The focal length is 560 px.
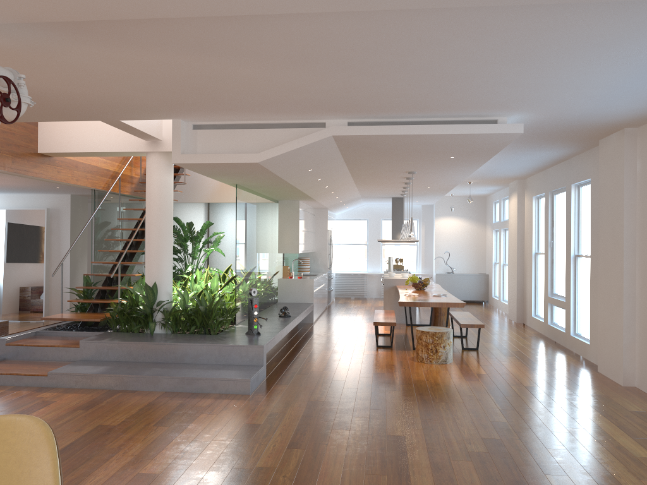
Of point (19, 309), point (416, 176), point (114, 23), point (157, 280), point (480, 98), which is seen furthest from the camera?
point (19, 309)

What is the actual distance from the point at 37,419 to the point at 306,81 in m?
2.94

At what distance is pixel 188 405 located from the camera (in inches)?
199

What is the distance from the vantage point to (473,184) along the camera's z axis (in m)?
11.4

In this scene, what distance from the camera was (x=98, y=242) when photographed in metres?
8.68

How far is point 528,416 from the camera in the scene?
481 centimetres

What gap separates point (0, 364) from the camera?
608 cm

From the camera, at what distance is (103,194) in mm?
8828

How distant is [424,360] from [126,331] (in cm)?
371

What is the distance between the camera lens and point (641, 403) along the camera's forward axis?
5.24m

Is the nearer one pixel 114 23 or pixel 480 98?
pixel 114 23

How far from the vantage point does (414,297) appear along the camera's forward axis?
814 centimetres

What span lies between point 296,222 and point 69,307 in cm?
447

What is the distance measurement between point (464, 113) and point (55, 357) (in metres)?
5.10

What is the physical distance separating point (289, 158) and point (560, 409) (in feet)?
11.6

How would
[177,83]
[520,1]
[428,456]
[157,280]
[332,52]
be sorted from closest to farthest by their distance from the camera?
1. [520,1]
2. [332,52]
3. [428,456]
4. [177,83]
5. [157,280]

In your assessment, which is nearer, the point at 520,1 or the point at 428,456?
the point at 520,1

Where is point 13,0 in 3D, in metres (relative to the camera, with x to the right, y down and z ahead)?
(-1.48, -1.16, 2.68)

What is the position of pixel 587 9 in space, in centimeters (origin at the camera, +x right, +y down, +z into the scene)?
(138, -122, 293)

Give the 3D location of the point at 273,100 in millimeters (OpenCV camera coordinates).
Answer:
(-429, -1226, 4845)

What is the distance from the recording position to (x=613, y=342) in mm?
6124

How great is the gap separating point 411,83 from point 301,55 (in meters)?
1.03
